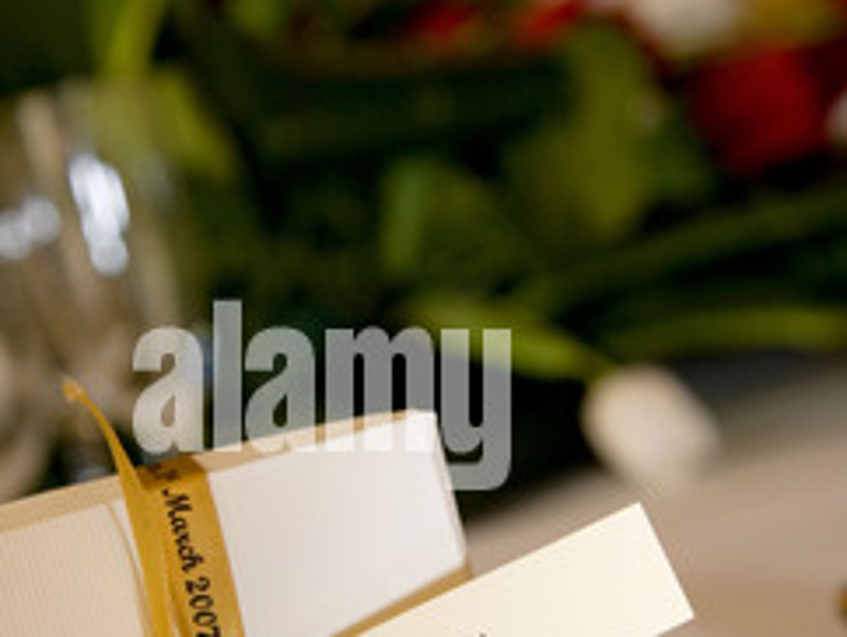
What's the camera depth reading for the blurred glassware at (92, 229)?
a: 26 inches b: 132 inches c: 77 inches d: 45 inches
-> a
